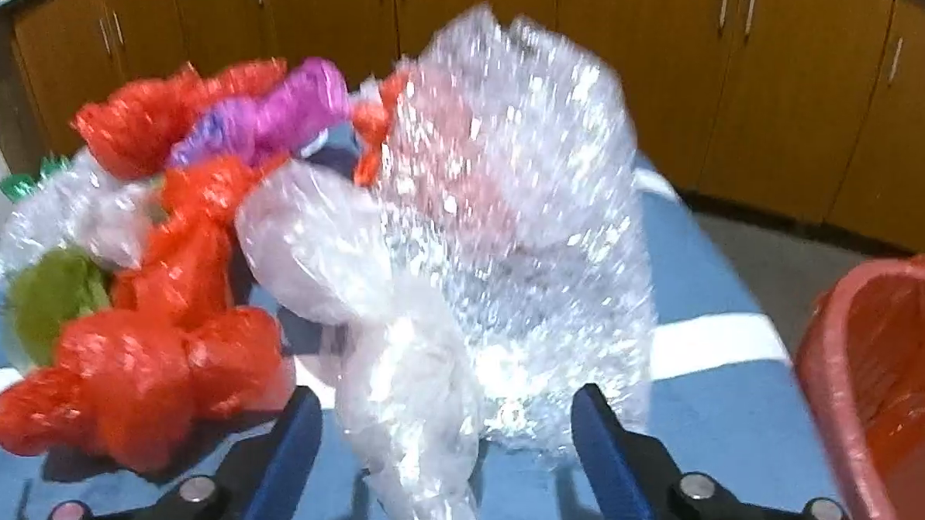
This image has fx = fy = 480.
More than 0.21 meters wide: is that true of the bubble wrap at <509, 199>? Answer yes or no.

no

